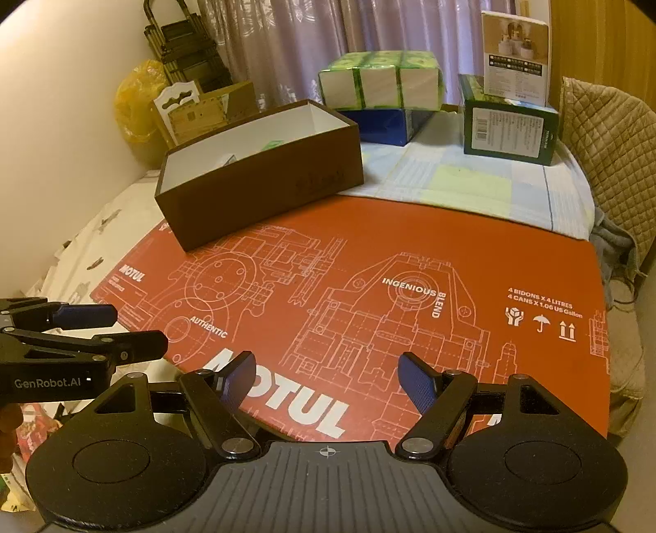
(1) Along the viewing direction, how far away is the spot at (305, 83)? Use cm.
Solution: 162.1
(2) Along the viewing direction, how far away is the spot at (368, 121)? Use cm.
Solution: 59.7
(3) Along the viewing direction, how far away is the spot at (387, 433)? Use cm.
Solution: 25.1
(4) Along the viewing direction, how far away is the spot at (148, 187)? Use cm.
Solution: 142.9
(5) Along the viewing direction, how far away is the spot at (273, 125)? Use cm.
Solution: 61.7
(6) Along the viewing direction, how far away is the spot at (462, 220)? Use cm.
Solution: 42.8
